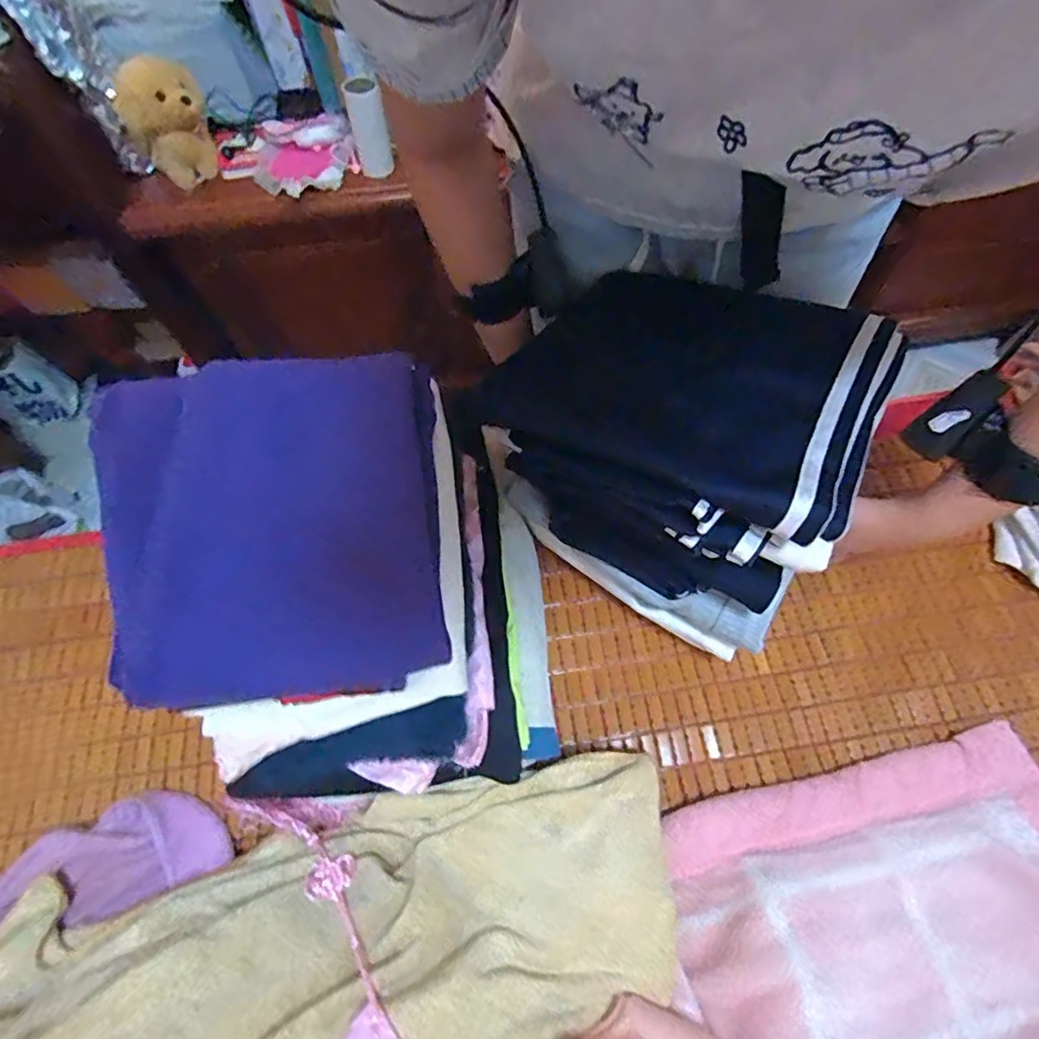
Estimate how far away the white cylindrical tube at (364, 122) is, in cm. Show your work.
Endpoints: (357, 76), (381, 179)
Physical size ≈ 13.7 cm
Apparent size = √((381 − 357)² + (179 − 76)²) = 106 px
Focal length ≈ 560 px
Depth = focal length × physical size ÷ apparent size = 560 × 13.7 ÷ 106 = 72.4 cm
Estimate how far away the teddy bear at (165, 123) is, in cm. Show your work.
Endpoints: (134, 56), (199, 186)
Physical size ≈ 18.2 cm
Apparent size = √((199 − 134)² + (186 − 56)²) = 145 px
Depth = focal length × physical size ÷ apparent size = 560 × 18.2 ÷ 145 = 70.3 cm
